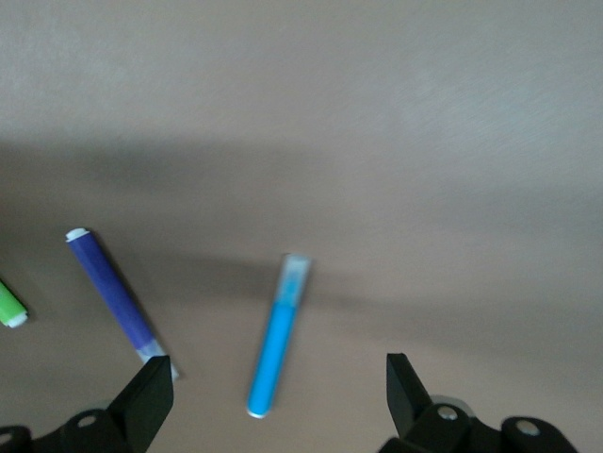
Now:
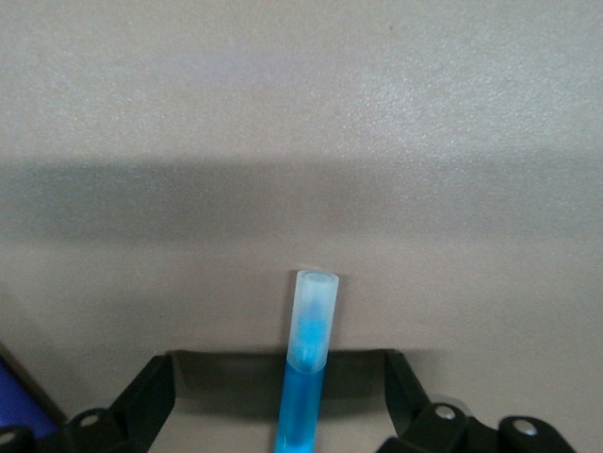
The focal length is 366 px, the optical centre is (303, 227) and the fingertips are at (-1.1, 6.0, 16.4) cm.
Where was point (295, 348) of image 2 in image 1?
[279, 294]
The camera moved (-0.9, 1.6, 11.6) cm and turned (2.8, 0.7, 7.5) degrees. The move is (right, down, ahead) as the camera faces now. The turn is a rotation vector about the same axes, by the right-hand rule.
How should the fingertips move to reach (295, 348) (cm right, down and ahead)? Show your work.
Same point in image 1: (279, 294)
Lens distortion: small
Corrected for the turn = (279, 294) rotated by (-2.8, -0.7, -7.5) degrees = (284, 316)
Parallax in y = 316 - 348 = -32 px
Pixels from centre = 316 - 227 = 89 px
Depth = (focal length * move down - pixels from centre * move ahead) / parallax = (366 * 1.6 - 89 * 11.6) / (-32) = (585.6 - 1032.4) / (-32) = -446.8 / (-32) = 14.0 cm
Right of the camera = (x - centre x) * depth / focal length = (295 - 303) * 14.0 / 366 = -0.3 cm
Down from the camera = (y - centre y) * depth / focal length = (348 - 227) * 14.0 / 366 = 4.6 cm
Offset = (right, down, depth) - fingertips = (-0.3, 4.6, 14.0) - (-1.1, 6.0, 16.4) = (0.8, -1.4, -2.4) cm
Between the fingers? maybe
